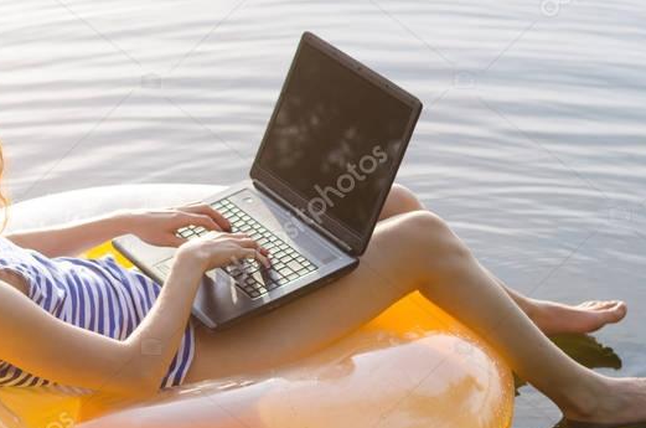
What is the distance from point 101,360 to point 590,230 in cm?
227

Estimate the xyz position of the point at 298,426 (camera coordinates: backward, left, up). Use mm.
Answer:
(-2661, 50, -428)

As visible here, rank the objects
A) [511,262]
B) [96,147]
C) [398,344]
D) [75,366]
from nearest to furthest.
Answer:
1. [75,366]
2. [398,344]
3. [511,262]
4. [96,147]

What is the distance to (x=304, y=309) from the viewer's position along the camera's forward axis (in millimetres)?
2887

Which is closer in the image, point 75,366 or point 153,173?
point 75,366

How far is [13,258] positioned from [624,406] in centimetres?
157

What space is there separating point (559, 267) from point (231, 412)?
1.72 metres

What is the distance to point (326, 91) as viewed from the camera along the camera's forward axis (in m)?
3.05

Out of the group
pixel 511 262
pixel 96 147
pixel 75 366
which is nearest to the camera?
pixel 75 366

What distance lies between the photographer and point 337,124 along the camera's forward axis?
301 centimetres

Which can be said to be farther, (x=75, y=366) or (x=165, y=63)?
(x=165, y=63)

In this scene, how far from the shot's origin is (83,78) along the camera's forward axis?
5749mm

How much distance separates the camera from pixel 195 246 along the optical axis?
2.71 meters

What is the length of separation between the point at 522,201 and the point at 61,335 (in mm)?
2409

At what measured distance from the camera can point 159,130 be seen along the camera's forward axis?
17.0 feet

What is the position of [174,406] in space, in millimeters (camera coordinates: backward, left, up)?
(-2644, 300, -387)

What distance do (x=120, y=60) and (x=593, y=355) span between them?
3.04 m

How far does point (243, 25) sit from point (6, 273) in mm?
3963

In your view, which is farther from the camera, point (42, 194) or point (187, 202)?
point (42, 194)

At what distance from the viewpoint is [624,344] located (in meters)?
3.67

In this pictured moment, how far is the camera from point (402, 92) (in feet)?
9.41

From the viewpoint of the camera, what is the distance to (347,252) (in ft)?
9.61

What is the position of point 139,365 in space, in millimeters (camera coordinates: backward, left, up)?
(-2516, 352, -290)
